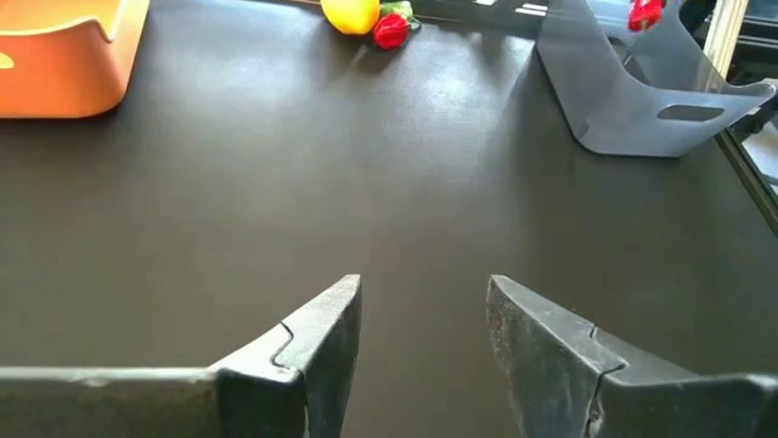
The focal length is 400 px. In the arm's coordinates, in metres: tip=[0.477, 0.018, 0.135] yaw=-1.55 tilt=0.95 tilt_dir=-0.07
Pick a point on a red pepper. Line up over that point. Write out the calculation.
Red pepper: pixel (390, 31)
Where the gripper would land: (380, 395)
Gap right in the picture ≈ 0.001 m
Gap up in the picture ≈ 0.330 m
Picture right, in the arm's axes = (cos(yaw), sin(yaw)) = (cos(-1.55), sin(-1.55)) = (0.021, -1.000)
Picture up, in the arm's axes = (-sin(yaw), cos(yaw)) = (1.000, 0.021)
Move = gap right × picture right + gap up × picture up = 0.001 × (0.021, -1.000) + 0.330 × (1.000, 0.021) = (0.330, 0.006) m
Target = tip + move = (0.477, 0.018) + (0.330, 0.006) = (0.807, 0.024) m
Length of the move = √(0.330² + 0.006²) = 0.330 m
Lined up already (within 0.02 m)? 0.330 ≥ 0.02, so no
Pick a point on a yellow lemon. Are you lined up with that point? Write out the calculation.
Yellow lemon: pixel (353, 23)
Where the gripper would land: (380, 395)
Gap right in the picture ≈ -0.036 m
Gap up in the picture ≈ 0.330 m
Picture right, in the arm's axes = (cos(yaw), sin(yaw)) = (cos(-1.55), sin(-1.55)) = (0.021, -1.000)
Picture up, in the arm's axes = (-sin(yaw), cos(yaw)) = (1.000, 0.021)
Move = gap right × picture right + gap up × picture up = -0.036 × (0.021, -1.000) + 0.330 × (1.000, 0.021) = (0.329, 0.043) m
Target = tip + move = (0.477, 0.018) + (0.329, 0.043) = (0.806, 0.061) m
Length of the move = √(0.329² + 0.043²) = 0.332 m
Lined up (within 0.02 m)? 0.332 ≥ 0.02, so no
